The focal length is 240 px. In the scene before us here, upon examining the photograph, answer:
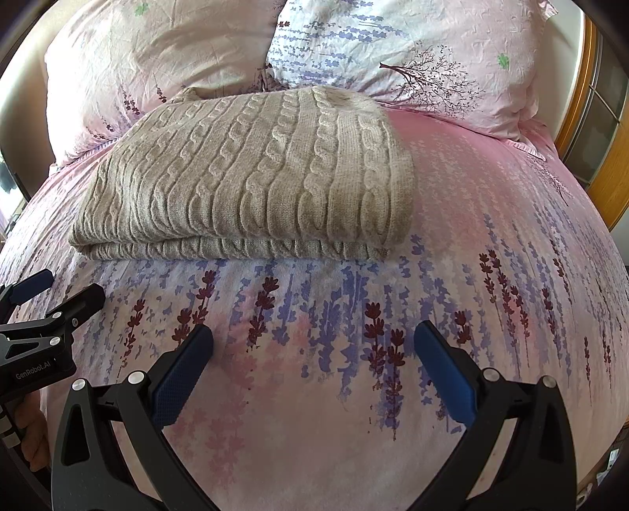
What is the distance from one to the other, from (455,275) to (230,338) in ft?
0.439

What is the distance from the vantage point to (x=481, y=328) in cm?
10.9

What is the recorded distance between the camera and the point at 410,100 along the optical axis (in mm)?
252

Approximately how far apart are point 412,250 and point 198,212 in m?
0.125

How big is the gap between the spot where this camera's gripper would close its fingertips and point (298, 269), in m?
0.031

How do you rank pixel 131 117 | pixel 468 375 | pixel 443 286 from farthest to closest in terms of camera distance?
pixel 131 117 > pixel 443 286 > pixel 468 375

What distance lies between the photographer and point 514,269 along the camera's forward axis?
0.131m

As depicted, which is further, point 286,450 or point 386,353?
point 386,353

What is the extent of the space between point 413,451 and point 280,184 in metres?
0.141

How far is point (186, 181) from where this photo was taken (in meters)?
0.112

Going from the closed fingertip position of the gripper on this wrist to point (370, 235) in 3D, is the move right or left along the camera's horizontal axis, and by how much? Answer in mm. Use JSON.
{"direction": "right", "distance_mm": 26}

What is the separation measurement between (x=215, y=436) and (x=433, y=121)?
1.257ft

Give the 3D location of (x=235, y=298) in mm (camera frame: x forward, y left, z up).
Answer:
(125, 42, -23)

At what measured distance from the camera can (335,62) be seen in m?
0.224

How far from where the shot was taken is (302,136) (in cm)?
13.3

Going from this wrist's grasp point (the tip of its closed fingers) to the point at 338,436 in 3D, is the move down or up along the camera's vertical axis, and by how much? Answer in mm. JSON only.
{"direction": "down", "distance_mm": 42}

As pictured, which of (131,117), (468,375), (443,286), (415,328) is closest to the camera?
(468,375)

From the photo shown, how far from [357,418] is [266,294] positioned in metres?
0.078

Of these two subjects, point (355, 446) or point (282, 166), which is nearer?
point (355, 446)

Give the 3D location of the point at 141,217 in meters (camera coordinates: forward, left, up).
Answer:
(0.109, 0.096, 0.021)

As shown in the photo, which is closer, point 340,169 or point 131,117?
point 340,169

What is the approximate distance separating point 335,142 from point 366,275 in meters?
0.079

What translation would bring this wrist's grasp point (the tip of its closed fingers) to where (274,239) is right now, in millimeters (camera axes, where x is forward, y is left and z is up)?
(3, 23, 45)

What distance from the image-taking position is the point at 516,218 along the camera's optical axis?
16.2cm

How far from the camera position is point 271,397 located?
0.309 ft

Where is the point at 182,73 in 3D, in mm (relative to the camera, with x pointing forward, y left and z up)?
(217, 176, 243)

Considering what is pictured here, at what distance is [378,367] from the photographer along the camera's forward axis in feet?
0.335
